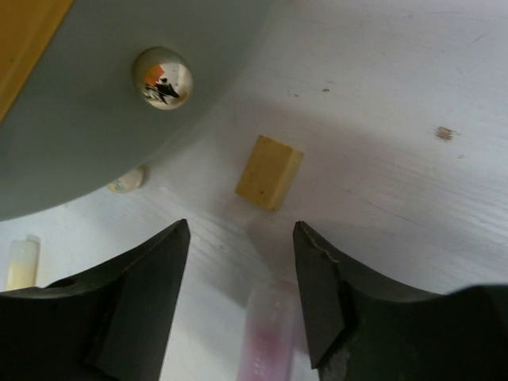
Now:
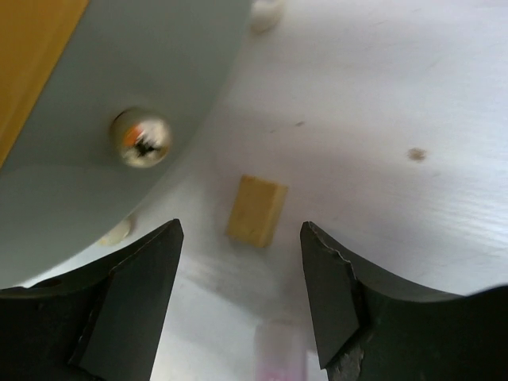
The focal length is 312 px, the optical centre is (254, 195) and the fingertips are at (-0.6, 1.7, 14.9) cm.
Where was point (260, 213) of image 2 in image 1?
[272, 175]
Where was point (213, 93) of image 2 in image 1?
[240, 46]
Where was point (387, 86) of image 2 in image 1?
[424, 58]
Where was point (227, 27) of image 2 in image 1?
out of view
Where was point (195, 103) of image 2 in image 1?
[221, 54]
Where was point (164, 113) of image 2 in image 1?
[187, 59]
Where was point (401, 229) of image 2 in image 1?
[414, 209]
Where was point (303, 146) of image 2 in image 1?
[325, 113]
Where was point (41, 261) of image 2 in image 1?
[51, 197]
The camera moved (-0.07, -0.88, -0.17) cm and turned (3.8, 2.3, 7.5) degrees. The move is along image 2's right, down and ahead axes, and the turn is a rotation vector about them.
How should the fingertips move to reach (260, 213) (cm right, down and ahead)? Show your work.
Match in image 1: (272, 175)
Lens distortion: small
Corrected for the turn = (272, 175) rotated by (-3.8, -2.3, -7.5) degrees = (258, 194)
Disparity in y = 194 - 213 = -19 px
Pixels from centre = 194 - 195 = -1 px
Depth = (focal length * move down - pixels from centre * move ahead) / disparity = (312 * (-0.88) - (-1) * (-0.17)) / (-19) = (-274.56 - 0.17) / (-19) = -274.73 / (-19) = 14.5 cm
Right of the camera = (x - centre x) * depth / focal length = (260 - 254) * 14.5 / 312 = 0.3 cm
Down from the camera = (y - centre y) * depth / focal length = (213 - 195) * 14.5 / 312 = 0.8 cm
Offset = (right, down, depth) - fingertips = (0.3, 0.8, 14.5) - (-0.6, 1.7, 14.9) = (0.9, -0.9, -0.4) cm
Would the fingertips close on that exact spot? yes
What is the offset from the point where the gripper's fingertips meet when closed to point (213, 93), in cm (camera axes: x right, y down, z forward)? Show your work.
Match in image 1: (240, 46)
Lens distortion: small
Corrected for the turn = (240, 46) rotated by (-3.8, -2.3, -7.5) degrees = (210, 74)
Disparity in y = 74 - 93 = -19 px
Pixels from centre = 74 - 195 = -121 px
Depth = (focal length * move down - pixels from centre * move ahead) / disparity = (312 * (-0.88) - (-121) * (-0.17)) / (-19) = (-274.56 - 20.57) / (-19) = -295.13 / (-19) = 15.5 cm
Right of the camera = (x - centre x) * depth / focal length = (213 - 254) * 15.5 / 312 = -2.0 cm
Down from the camera = (y - centre y) * depth / focal length = (93 - 195) * 15.5 / 312 = -5.1 cm
Offset = (right, down, depth) - fingertips = (-2.0, -5.1, 15.5) - (-0.6, 1.7, 14.9) = (-1.4, -6.8, 0.6) cm
Would the fingertips close on that exact spot? no
